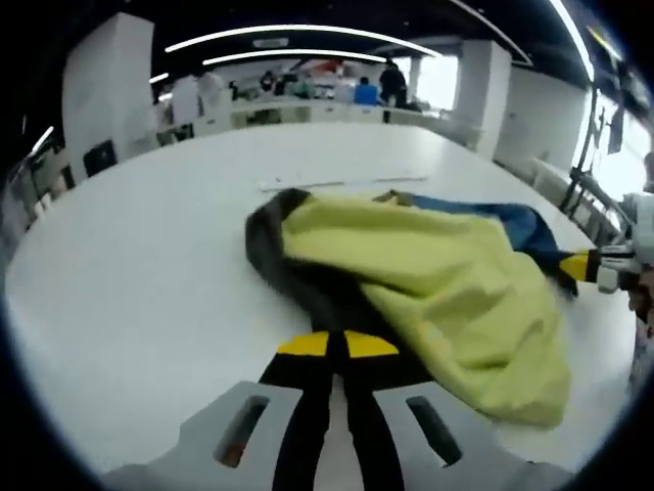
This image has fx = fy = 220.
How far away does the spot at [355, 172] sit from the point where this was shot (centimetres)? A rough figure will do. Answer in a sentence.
Relative to the camera, the spot at [355, 172] sits at a depth of 36 cm.
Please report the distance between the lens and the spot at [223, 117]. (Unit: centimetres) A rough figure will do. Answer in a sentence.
In camera coordinates, the spot at [223, 117] has a depth of 154 cm.
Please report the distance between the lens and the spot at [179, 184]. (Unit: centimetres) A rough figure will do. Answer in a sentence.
Along the camera's viewing axis, the spot at [179, 184] is 32 cm out.
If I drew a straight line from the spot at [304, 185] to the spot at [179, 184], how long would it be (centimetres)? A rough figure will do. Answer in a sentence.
The estimated distance from the spot at [179, 184] to the spot at [304, 185] is 24 cm.
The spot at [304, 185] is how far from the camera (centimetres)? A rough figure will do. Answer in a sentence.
The spot at [304, 185] appears at a camera distance of 31 cm.
